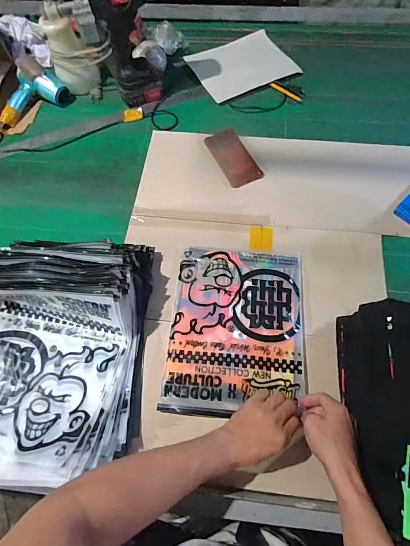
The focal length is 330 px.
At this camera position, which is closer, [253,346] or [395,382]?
[395,382]

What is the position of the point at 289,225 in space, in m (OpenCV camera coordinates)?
(0.183, -0.102, 0.703)

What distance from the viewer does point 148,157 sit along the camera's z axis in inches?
31.40

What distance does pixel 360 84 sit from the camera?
2.744 ft

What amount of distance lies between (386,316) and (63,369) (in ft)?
1.690

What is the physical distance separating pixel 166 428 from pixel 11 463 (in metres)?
0.231

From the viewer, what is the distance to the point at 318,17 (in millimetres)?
1028

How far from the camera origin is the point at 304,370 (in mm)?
575

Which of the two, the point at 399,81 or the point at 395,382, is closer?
the point at 395,382

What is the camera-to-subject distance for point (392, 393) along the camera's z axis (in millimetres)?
420

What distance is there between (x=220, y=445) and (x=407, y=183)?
0.658 metres

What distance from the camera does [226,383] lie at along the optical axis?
0.554m

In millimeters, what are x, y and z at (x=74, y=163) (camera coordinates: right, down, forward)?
(-321, -270, 808)

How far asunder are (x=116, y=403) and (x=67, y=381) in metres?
0.097

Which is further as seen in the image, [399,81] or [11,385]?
[399,81]

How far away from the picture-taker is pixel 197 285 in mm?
636

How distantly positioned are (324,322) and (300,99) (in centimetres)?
59.1

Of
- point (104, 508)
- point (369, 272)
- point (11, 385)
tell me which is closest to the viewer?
point (104, 508)

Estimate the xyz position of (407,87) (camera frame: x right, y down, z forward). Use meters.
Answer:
(0.516, -0.471, 0.821)

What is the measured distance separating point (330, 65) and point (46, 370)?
101.1 cm

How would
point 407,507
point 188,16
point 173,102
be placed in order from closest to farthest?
point 407,507 < point 173,102 < point 188,16

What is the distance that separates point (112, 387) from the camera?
1.777 ft

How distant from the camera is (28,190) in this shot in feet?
2.574
